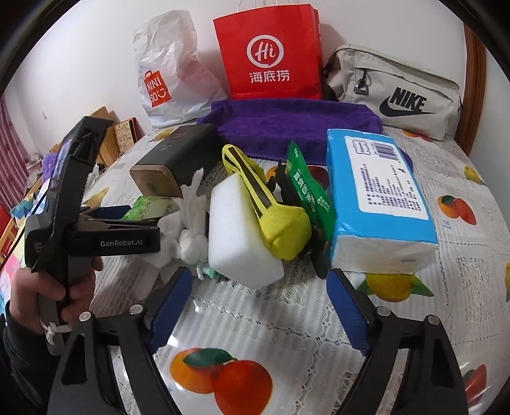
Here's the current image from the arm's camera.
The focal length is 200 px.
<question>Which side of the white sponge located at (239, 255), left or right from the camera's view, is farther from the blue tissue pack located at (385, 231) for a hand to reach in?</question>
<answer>left</answer>
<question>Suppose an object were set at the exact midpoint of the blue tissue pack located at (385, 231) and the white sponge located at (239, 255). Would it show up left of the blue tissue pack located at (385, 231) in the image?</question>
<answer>yes</answer>
